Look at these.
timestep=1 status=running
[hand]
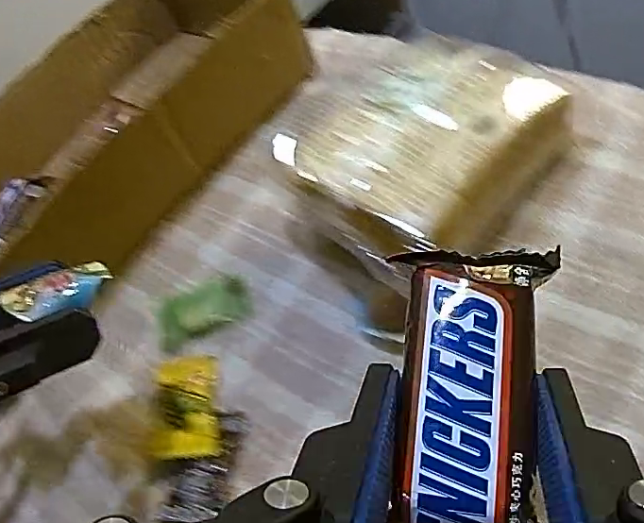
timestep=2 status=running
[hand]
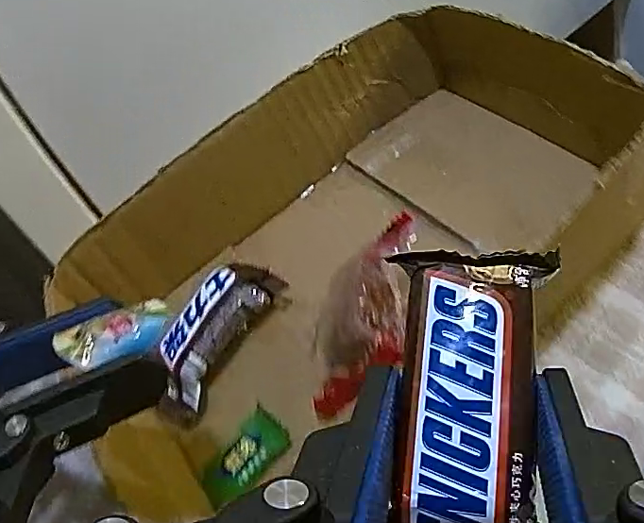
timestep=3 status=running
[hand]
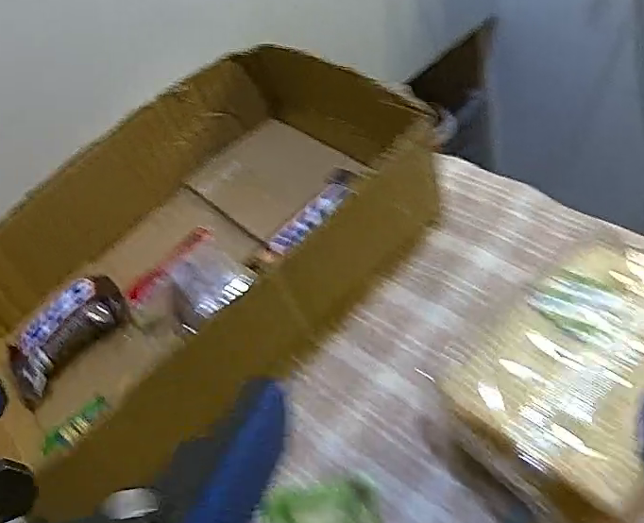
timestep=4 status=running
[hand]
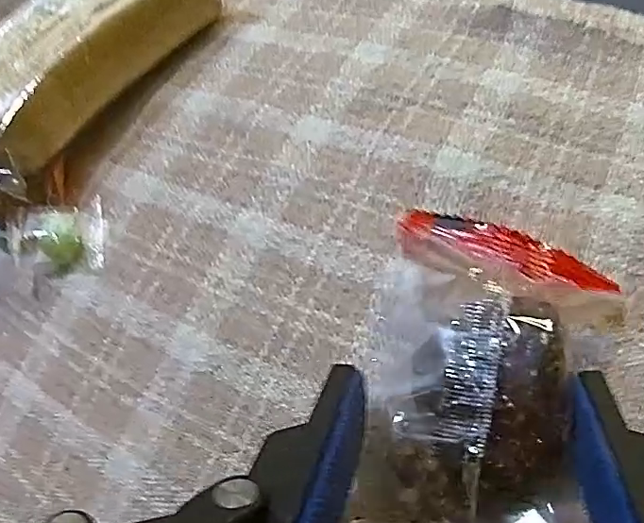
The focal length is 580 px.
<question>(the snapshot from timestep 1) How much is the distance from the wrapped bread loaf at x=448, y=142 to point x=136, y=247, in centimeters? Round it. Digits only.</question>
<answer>18</answer>
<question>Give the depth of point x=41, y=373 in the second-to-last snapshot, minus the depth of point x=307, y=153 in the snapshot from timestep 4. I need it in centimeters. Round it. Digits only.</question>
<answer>11</answer>
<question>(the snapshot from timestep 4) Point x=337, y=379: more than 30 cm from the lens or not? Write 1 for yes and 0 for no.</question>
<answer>0</answer>
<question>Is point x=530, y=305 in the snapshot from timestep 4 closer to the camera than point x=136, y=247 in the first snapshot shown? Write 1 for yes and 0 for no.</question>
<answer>1</answer>
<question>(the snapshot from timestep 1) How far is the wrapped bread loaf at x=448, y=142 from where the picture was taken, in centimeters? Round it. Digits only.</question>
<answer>21</answer>
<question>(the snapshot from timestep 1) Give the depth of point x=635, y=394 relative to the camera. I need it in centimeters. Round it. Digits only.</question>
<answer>17</answer>
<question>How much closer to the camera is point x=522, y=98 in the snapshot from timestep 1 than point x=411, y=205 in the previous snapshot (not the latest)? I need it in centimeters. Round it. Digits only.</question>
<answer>6</answer>
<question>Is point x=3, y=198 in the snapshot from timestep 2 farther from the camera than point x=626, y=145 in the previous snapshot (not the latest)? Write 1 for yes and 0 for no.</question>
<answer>0</answer>
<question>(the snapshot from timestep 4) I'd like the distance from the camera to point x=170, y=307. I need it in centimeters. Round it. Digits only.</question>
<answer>16</answer>
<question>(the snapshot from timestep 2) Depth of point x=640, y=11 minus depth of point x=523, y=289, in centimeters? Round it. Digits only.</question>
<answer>49</answer>
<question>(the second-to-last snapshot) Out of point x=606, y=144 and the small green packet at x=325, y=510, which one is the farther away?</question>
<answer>point x=606, y=144</answer>
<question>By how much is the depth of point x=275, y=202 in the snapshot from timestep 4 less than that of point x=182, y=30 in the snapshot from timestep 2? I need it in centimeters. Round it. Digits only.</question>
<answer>15</answer>
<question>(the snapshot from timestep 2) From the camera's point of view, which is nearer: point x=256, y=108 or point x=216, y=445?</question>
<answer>point x=216, y=445</answer>
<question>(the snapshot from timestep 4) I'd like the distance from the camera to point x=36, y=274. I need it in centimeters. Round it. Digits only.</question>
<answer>18</answer>
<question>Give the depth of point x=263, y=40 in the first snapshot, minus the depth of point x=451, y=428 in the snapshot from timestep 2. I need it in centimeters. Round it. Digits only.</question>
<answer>20</answer>
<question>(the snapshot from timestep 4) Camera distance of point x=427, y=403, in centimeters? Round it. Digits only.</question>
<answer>10</answer>
